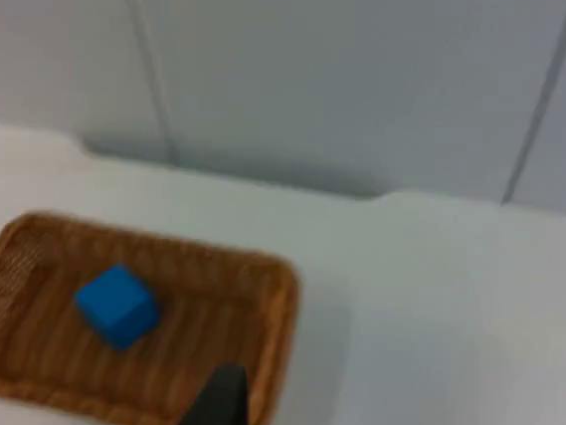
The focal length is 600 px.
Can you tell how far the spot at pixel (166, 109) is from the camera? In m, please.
0.719 m
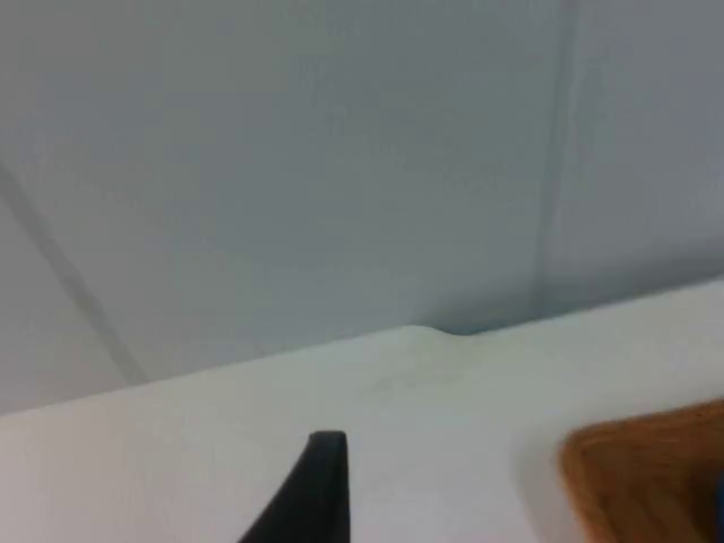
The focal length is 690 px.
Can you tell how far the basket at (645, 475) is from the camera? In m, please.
0.541 m
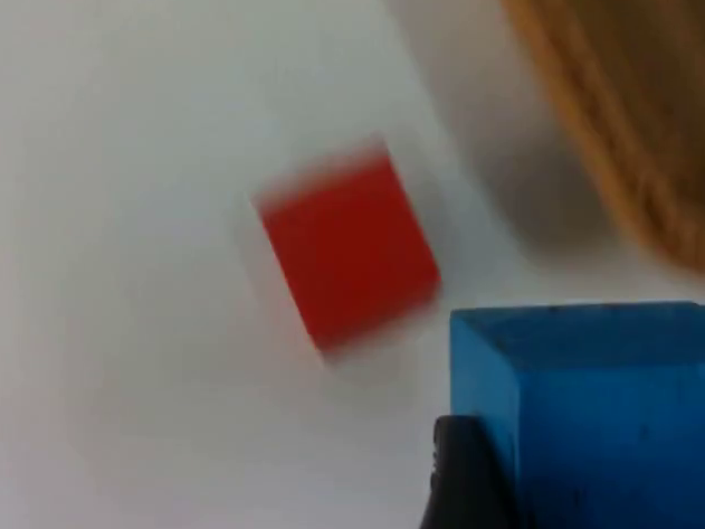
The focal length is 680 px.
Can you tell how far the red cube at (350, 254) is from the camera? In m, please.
0.216 m
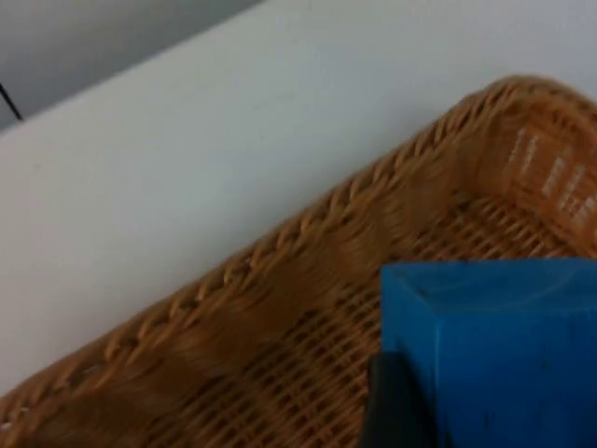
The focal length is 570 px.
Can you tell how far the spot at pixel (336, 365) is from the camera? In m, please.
0.258 m
